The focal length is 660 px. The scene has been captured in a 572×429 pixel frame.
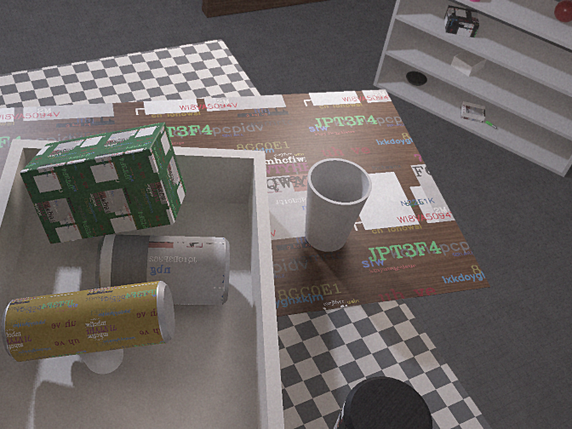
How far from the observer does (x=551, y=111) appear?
220.9 centimetres

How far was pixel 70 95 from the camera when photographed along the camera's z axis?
85.4 centimetres

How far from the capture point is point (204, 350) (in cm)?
62.8

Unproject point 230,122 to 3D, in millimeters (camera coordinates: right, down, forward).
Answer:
(-72, -120, 858)

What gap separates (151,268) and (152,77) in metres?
0.378

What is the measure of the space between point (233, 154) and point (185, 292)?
0.551 feet

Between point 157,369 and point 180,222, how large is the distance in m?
0.181

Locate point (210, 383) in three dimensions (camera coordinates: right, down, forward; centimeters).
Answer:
(-6.9, 15.4, 60.6)

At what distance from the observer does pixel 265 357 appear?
0.549m

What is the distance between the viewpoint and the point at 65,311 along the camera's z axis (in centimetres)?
54.4

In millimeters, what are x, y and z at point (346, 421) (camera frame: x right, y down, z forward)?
(44, 148, 473)

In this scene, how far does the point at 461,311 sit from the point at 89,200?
4.540 feet

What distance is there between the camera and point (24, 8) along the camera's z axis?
8.142 ft

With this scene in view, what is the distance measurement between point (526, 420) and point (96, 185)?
1357mm

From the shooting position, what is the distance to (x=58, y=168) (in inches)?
23.48

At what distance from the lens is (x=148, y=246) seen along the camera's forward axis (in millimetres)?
619

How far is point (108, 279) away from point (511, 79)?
79.58 inches

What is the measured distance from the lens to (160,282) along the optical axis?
0.563m
